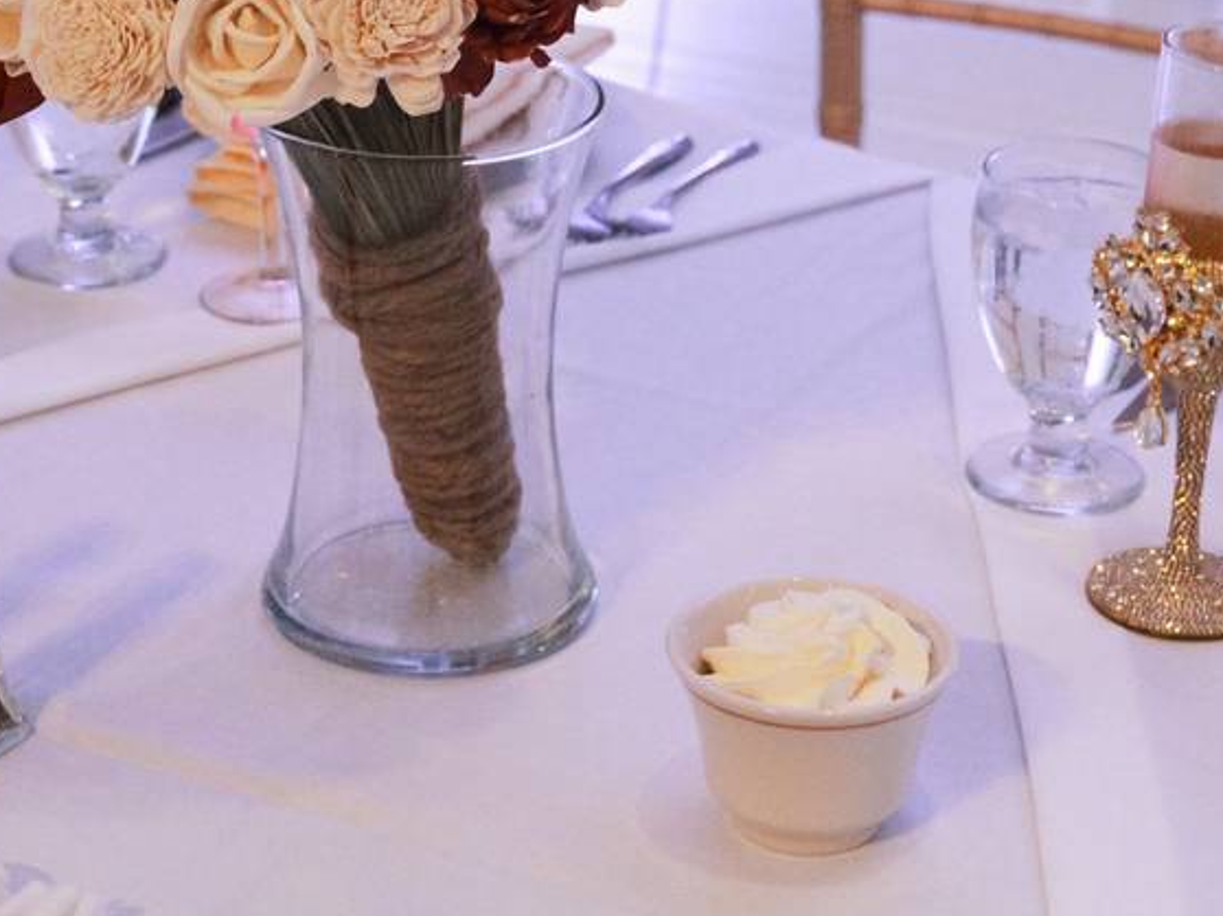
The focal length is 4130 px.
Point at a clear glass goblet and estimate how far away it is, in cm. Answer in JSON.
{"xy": [1050, 321], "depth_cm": 150.6}
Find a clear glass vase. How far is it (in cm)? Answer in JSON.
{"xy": [432, 404], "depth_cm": 139.1}
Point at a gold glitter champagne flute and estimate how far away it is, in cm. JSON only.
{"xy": [1204, 299], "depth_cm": 140.7}
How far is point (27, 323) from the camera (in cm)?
166.2
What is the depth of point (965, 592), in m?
1.457
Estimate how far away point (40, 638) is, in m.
1.419
